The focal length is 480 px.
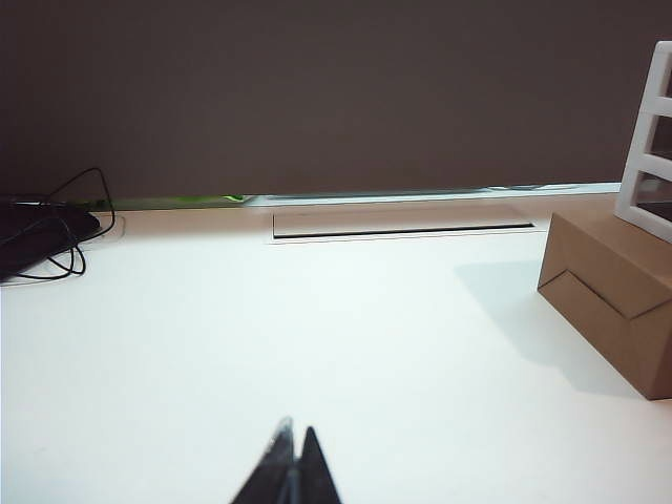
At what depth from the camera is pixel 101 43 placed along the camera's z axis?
63.1cm

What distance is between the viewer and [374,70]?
0.686 m

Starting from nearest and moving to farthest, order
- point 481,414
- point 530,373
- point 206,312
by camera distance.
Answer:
1. point 481,414
2. point 530,373
3. point 206,312

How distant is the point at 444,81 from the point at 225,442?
0.585 meters

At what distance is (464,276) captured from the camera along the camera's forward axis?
54.8cm

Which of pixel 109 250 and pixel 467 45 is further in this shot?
pixel 467 45

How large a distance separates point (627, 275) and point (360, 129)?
1.465 ft

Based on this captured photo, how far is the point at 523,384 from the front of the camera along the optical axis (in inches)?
14.98

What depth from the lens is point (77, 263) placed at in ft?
1.890

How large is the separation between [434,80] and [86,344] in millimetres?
565

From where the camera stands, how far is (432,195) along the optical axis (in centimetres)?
80.7

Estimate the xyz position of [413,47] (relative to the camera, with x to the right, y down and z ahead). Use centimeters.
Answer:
(9.7, -29.2, 67.8)

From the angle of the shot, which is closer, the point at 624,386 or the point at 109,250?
the point at 624,386

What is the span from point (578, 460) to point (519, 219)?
452 millimetres

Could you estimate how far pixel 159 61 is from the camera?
0.649 meters

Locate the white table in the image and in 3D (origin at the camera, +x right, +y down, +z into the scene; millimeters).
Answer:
[315,357], at (-25, 90, 410)

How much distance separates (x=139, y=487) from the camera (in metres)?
0.294

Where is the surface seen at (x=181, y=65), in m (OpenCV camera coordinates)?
(-0.224, -0.257, 0.654)
